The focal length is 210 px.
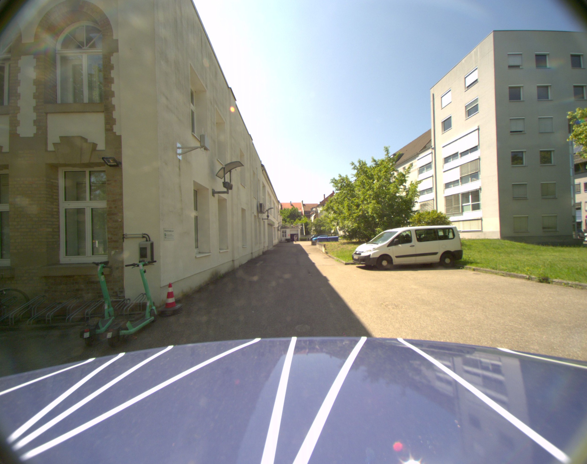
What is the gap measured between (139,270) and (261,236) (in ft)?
49.6

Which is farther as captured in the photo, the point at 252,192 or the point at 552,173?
the point at 552,173

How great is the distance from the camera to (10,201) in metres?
4.48

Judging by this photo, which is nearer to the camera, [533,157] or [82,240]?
[82,240]

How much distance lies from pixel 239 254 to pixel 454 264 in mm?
10343

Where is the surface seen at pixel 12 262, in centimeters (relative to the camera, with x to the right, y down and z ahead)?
(-614, 62, 449)

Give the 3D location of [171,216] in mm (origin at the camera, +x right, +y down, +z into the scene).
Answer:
(-2997, -435, 5027)

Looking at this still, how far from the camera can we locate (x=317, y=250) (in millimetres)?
22156

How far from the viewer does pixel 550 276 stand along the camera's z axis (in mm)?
6352

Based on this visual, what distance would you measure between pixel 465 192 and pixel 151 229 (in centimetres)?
2853

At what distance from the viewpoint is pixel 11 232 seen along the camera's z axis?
177 inches

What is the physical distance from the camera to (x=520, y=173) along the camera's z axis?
1926cm

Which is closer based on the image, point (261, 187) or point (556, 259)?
point (556, 259)

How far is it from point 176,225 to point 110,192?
1.45 meters

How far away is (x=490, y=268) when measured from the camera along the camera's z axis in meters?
8.05

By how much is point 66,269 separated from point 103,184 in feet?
7.26

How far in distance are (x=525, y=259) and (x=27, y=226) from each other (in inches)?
764

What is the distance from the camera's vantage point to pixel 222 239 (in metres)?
9.13

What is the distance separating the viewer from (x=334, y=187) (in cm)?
2059

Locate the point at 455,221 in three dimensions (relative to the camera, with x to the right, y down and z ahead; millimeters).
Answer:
(18566, -1450, 23871)

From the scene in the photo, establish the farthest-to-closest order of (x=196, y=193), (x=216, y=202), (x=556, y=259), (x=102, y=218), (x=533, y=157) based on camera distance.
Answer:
(x=533, y=157) → (x=556, y=259) → (x=216, y=202) → (x=196, y=193) → (x=102, y=218)

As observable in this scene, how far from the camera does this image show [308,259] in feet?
46.7

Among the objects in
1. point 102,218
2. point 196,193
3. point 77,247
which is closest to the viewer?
point 102,218
